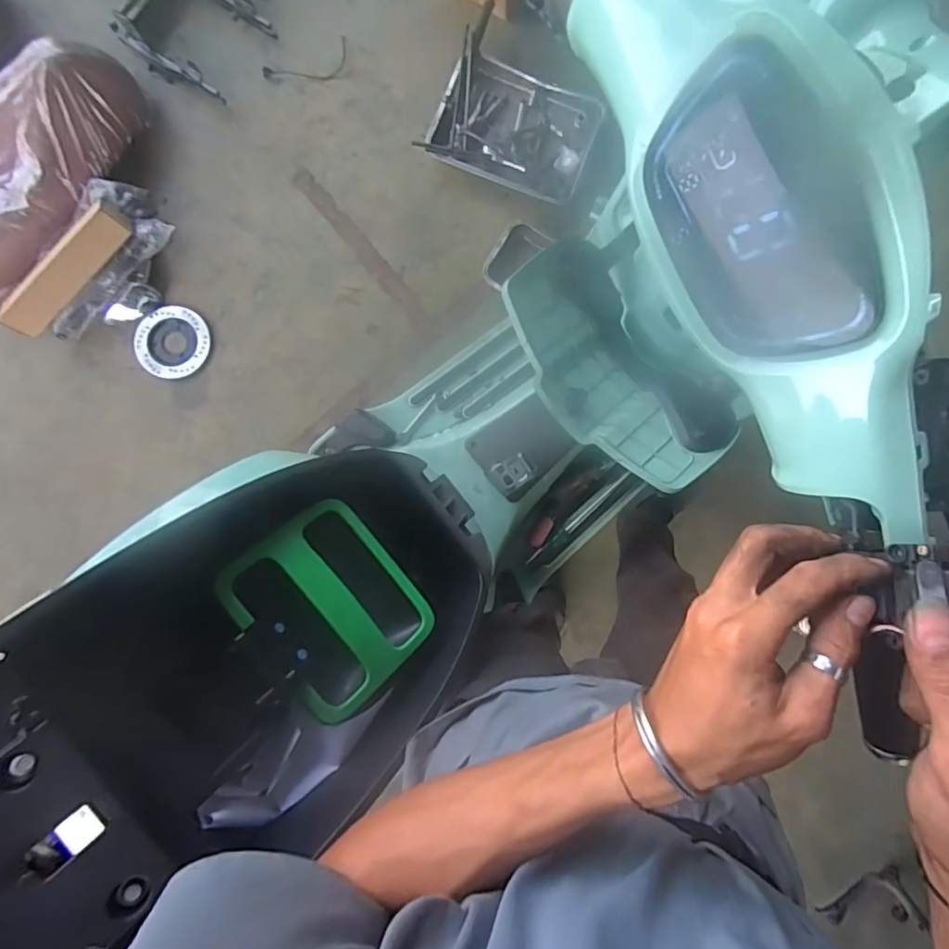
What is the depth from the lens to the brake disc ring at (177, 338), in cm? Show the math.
Opposite edges: (132, 342), (213, 342)
Real span across the view ≈ 18.9 cm
Apparent span = 213 − 132 = 81 px
Focal length ≈ 540 px
Distance = focal length × real span / apparent span = 540 × 18.9 / 81 = 126.0 cm
